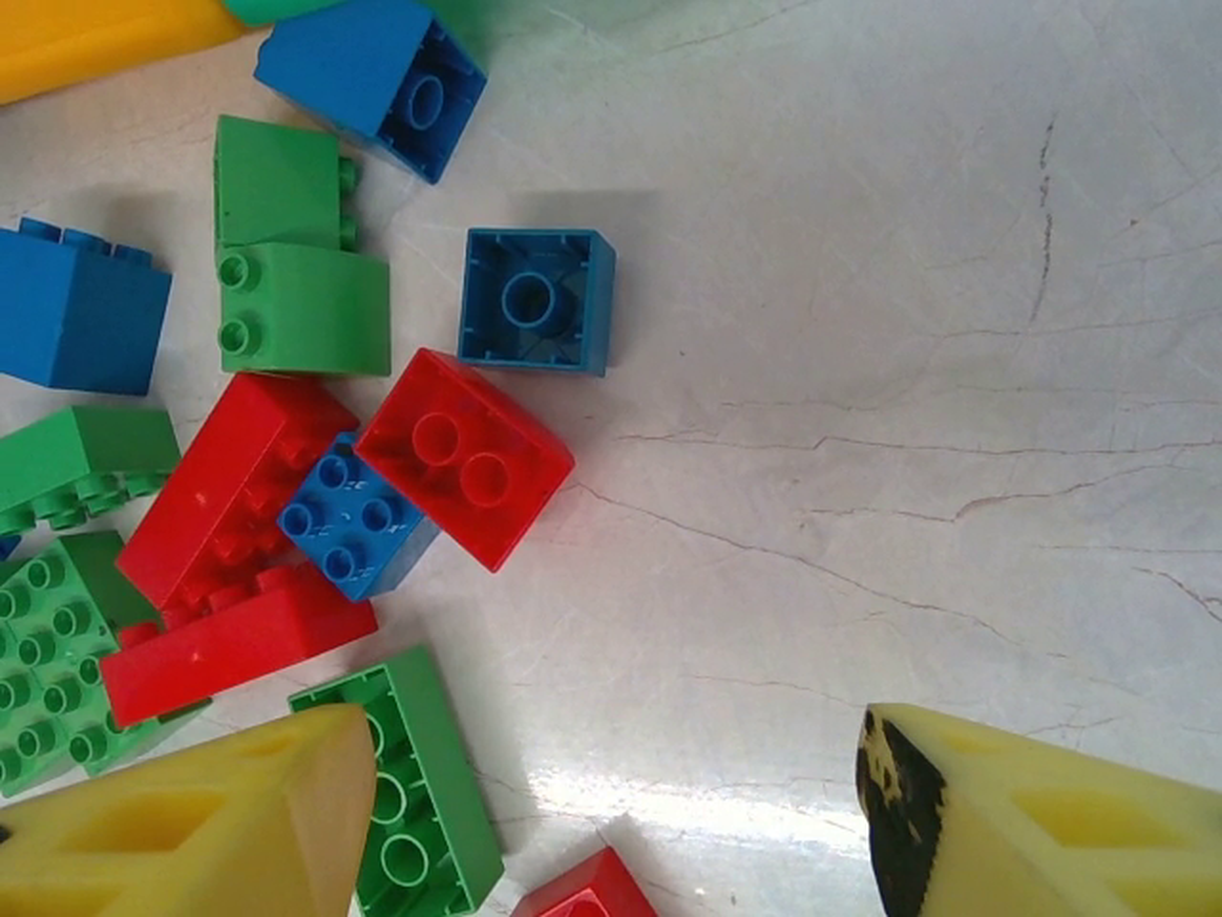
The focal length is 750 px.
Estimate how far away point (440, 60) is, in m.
0.186
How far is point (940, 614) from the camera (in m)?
0.172
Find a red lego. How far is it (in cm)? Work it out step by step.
Position in the image: (463, 457)
Edges: (420, 507), (509, 397)
Size in pixels = √((509 − 420)² + (507 − 397)²) = 141 px
Physical size ≈ 3.4 cm
Distance from the camera = focal length × physical size ÷ size in pixels = 750 × 3.4 ÷ 141 = 18.1 cm
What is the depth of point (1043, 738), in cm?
16.6
